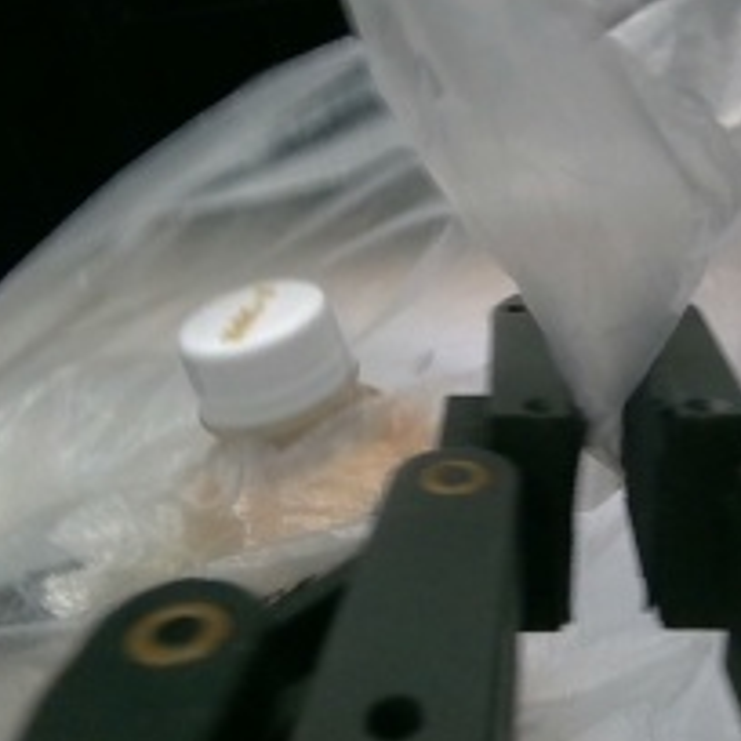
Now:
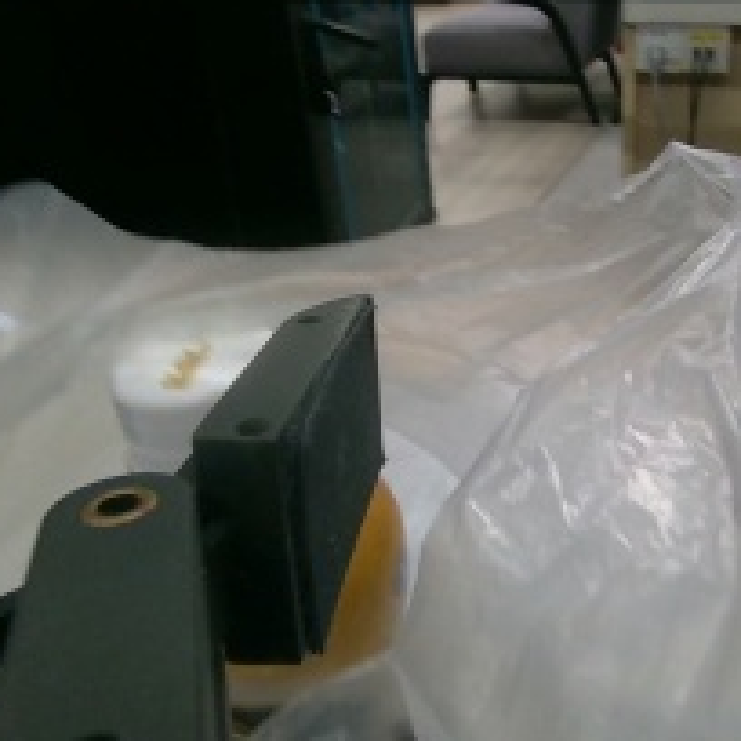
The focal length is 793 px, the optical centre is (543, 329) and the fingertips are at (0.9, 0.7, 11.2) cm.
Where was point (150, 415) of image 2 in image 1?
[217, 377]
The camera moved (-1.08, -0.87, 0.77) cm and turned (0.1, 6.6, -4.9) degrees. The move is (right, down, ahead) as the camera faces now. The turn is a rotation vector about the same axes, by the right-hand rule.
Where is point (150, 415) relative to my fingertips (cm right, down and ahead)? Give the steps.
In image 1: (217, 377)
Lens distortion: small
With the camera's turn undone = (217, 377) rotated by (-0.1, -6.6, 4.9) degrees = (101, 347)
Parallax in y = 347 - 415 = -68 px
Pixels from centre = 347 - 329 = 18 px
Depth = (focal length * move down - pixels from centre * move ahead) / parallax = (793 * (-0.87) - 18 * 0.77) / (-68) = (-689.91 - 13.86) / (-68) = -703.77 / (-68) = 10.3 cm
Right of the camera = (x - centre x) * depth / focal length = (150 - 543) * 10.3 / 793 = -5.1 cm
Down from the camera = (y - centre y) * depth / focal length = (415 - 329) * 10.3 / 793 = 1.1 cm
Offset = (right, down, depth) - fingertips = (-5.1, 1.1, 10.3) - (0.9, 0.7, 11.2) = (-6.0, 0.4, -0.9) cm
Is that point where the fingertips would close? no
